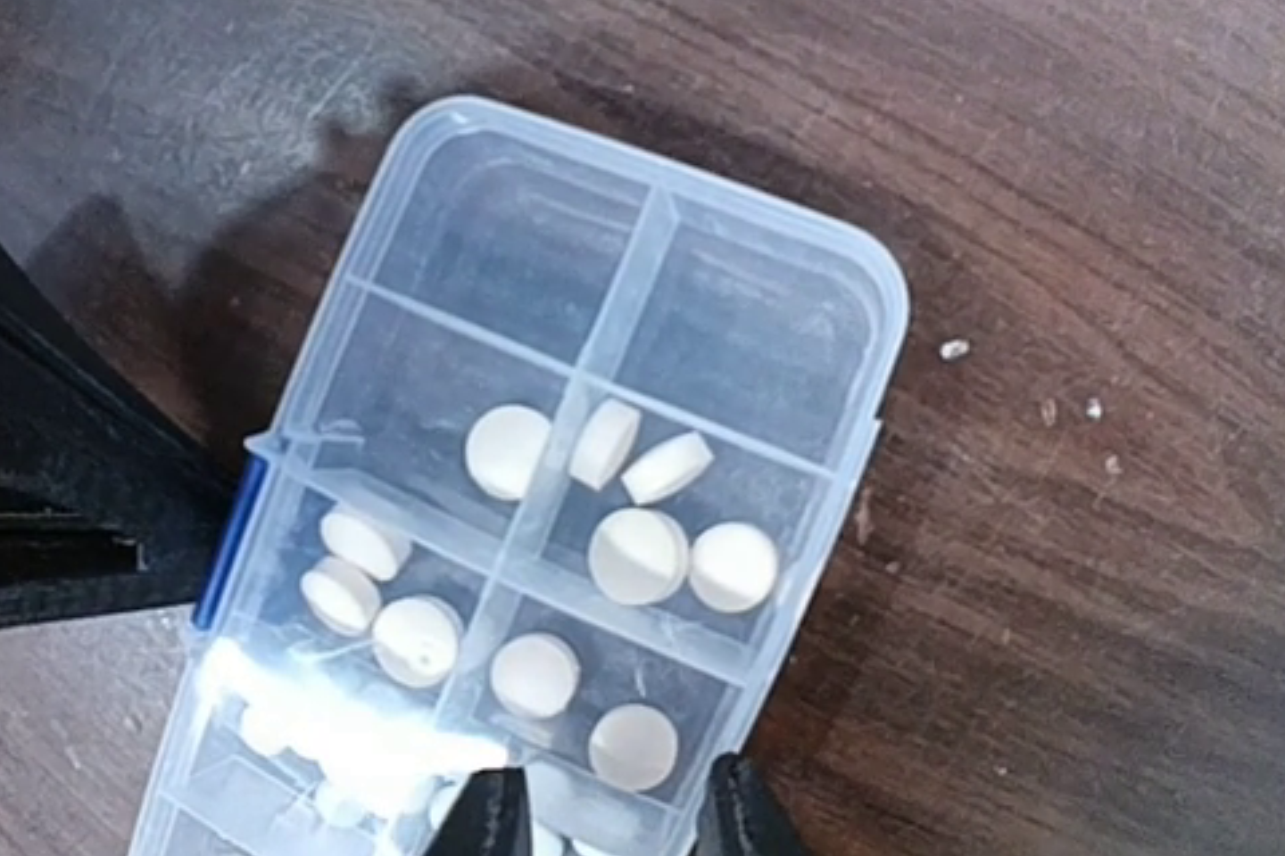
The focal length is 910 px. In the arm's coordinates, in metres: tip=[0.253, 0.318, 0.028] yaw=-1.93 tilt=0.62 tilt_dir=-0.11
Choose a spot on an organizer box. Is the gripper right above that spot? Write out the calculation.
Organizer box: pixel (761, 314)
Where the gripper would land: (625, 784)
Offset right in the image ≈ 0.017 m
Offset up in the image ≈ 0.057 m
Image right, in the arm's axes = (cos(yaw), sin(yaw)) = (cos(-1.93), sin(-1.93)) = (-0.352, -0.936)
Image up, in the arm's axes = (-sin(yaw), cos(yaw)) = (0.936, -0.352)
Move = offset right · image right + offset up · image up = 0.017 · (-0.352, -0.936) + 0.057 · (0.936, -0.352) = (0.047, -0.036) m
Goal = tip + move = (0.253, 0.318) + (0.047, -0.036) = (0.300, 0.282) m
Length of the move = √(0.047² + (-0.036)²) = 0.059 m
Lined up (within 0.02 m)? 0.059 ≥ 0.02, so no
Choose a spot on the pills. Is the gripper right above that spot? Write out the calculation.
Pills: pixel (641, 555)
Where the gripper would land: (625, 784)
Offset right in the image ≈ 0.002 m
Offset up in the image ≈ 0.029 m
Image right, in the arm's axes = (cos(yaw), sin(yaw)) = (cos(-1.93), sin(-1.93)) = (-0.352, -0.936)
Image up, in the arm's axes = (-sin(yaw), cos(yaw)) = (0.936, -0.352)
Move = offset right · image right + offset up · image up = 0.002 · (-0.352, -0.936) + 0.029 · (0.936, -0.352) = (0.026, -0.012) m
Goal = tip + move = (0.253, 0.318) + (0.026, -0.012) = (0.279, 0.306) m
Length of the move = √(0.026² + (-0.012)²) = 0.029 m
Lined up (within 0.02 m)? 0.029 ≥ 0.02, so no
